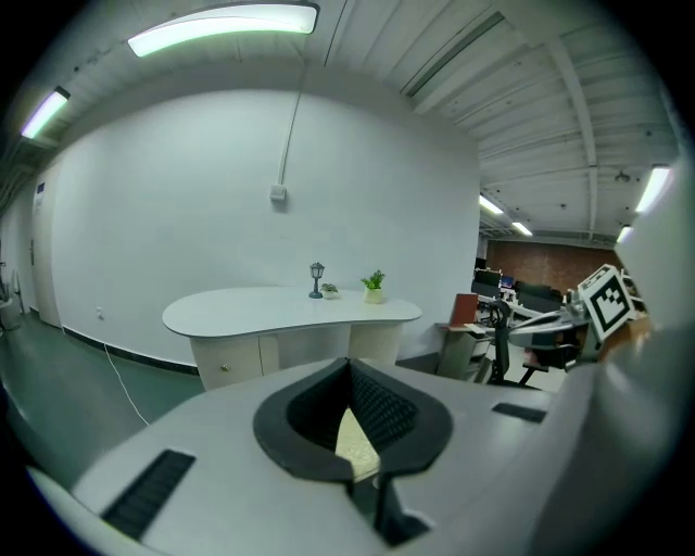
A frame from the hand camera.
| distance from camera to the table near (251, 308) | 60.0cm |
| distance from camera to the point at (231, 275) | 83.6cm |
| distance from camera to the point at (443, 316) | 153.7cm |
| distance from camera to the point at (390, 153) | 99.5cm |
